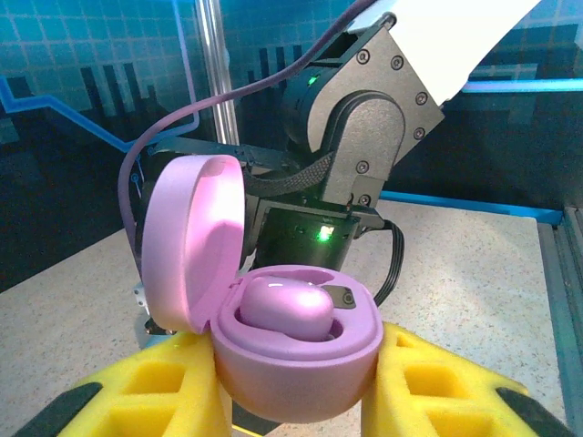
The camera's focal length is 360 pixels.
To approach the purple earbud at (292,307) from the side away from the lid at (180,240), do I come in from the right or left, in the camera view?
1: right
2: left
Answer:
1
To approach the lid at (180,240), should a gripper at the image's centre head right or left in the picture?
1: left
2: right
Answer:
1
